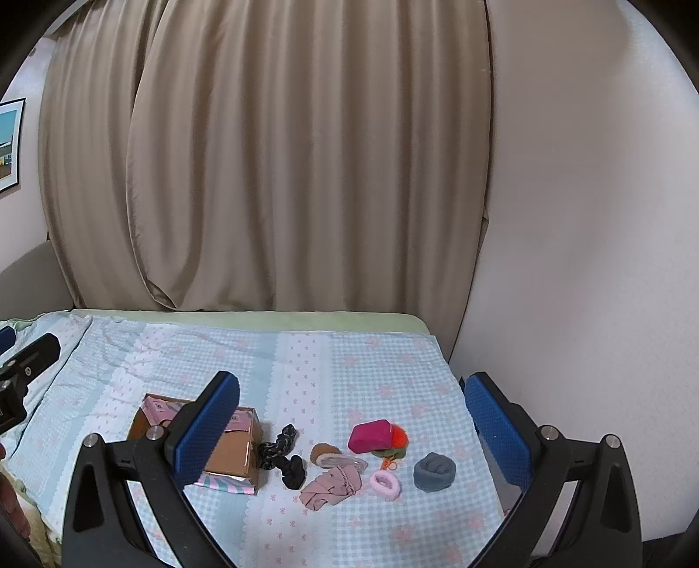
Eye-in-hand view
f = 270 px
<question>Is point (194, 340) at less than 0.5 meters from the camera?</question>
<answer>No.</answer>
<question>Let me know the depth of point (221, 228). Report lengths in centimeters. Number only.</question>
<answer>85.2</answer>
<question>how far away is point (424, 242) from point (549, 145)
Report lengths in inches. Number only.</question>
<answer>21.2</answer>
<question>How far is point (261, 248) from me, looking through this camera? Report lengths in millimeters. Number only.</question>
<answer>949</answer>
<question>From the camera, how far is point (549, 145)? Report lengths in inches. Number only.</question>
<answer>16.4</answer>
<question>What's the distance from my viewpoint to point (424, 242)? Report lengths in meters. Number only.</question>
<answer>0.883</answer>
